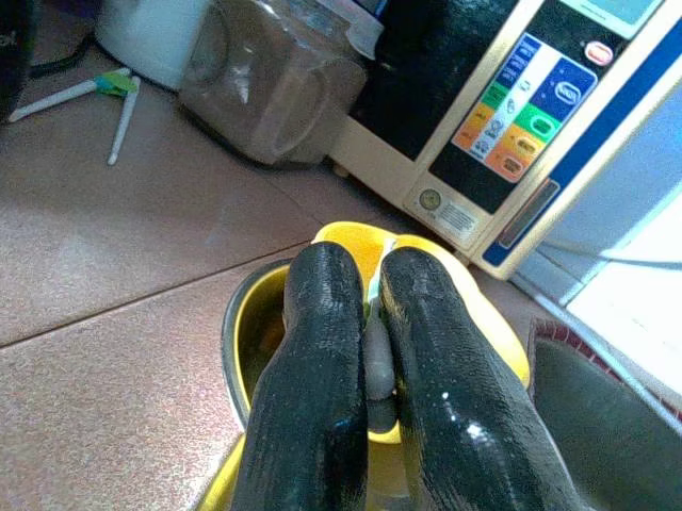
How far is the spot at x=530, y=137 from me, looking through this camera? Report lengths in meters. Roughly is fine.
0.35 meters
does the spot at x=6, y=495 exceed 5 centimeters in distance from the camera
yes
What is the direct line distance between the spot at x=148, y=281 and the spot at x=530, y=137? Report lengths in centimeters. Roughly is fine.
31 centimeters
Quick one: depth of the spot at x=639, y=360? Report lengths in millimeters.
502 millimeters
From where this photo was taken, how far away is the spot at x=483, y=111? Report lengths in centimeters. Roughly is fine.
36 centimeters
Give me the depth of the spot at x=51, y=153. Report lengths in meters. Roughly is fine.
0.22 meters
